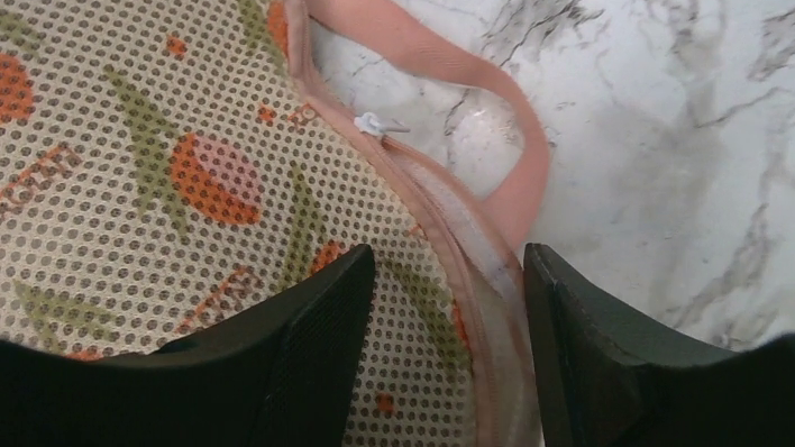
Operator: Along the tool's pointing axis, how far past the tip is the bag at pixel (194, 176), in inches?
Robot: about 0.4 inches
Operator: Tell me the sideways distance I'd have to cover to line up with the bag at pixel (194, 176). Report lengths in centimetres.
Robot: left: 7.0 centimetres
